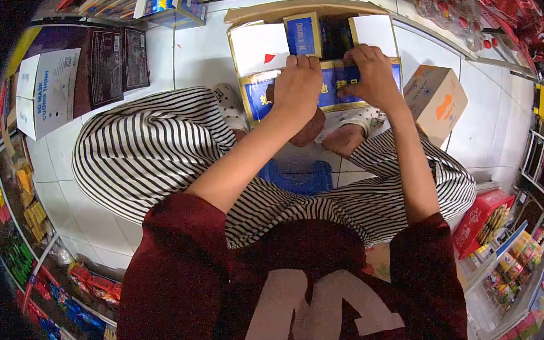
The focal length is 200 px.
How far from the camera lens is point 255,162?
9.08 inches

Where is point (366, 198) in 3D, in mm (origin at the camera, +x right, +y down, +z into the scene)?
(191, 59, 364)

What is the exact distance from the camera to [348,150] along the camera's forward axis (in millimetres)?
444

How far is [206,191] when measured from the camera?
0.213 m

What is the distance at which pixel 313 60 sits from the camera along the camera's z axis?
263mm

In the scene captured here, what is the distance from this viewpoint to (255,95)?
32.2cm

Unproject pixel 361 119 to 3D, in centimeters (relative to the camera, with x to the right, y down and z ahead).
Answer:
(22.7, -13.2, 45.6)

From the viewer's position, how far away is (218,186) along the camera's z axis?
21.6cm

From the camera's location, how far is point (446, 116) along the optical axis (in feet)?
1.216

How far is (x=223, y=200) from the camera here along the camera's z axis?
0.223m

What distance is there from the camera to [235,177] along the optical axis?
0.223 m
